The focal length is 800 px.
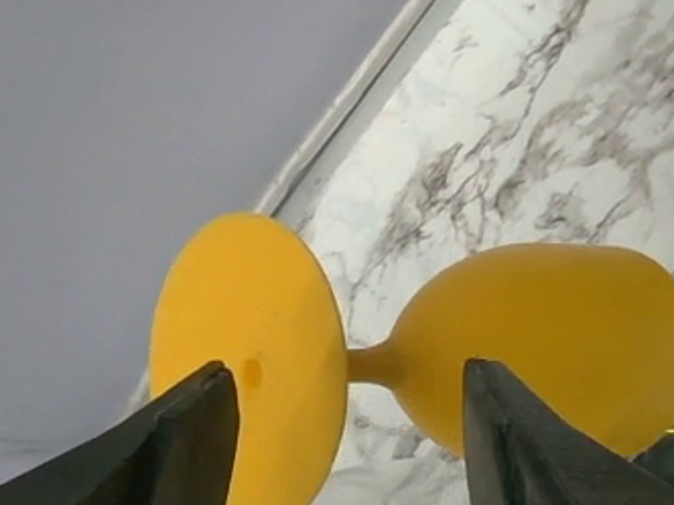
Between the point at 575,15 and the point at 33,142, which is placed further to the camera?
the point at 33,142

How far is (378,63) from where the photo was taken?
22.93 inches

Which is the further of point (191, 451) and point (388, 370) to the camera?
point (388, 370)

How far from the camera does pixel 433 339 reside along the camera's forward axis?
0.740ft

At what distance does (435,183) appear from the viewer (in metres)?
0.534

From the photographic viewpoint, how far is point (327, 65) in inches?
23.13

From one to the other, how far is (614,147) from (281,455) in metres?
0.341

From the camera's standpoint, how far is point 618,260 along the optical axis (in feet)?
0.914

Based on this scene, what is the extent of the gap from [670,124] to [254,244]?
324 mm

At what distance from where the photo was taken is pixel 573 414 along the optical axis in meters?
0.236

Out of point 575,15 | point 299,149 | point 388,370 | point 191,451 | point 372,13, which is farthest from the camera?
point 299,149

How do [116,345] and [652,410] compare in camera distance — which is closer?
[652,410]

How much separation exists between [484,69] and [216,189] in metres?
0.227

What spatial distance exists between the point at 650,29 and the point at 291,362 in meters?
0.358

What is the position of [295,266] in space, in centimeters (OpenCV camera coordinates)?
(-0.9, 0.3, 17.4)

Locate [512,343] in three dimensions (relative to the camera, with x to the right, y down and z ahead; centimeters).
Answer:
(5.1, 2.6, 22.8)

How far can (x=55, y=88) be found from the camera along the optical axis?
1.608 ft

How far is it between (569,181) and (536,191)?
22 mm

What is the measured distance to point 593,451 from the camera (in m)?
0.095

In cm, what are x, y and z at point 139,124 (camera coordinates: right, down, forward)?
(-13.1, -8.5, 54.2)

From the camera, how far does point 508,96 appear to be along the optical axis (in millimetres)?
501

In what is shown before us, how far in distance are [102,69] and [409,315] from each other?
0.334 m

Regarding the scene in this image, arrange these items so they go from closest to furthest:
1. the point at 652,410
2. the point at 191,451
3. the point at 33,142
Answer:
the point at 191,451 < the point at 652,410 < the point at 33,142
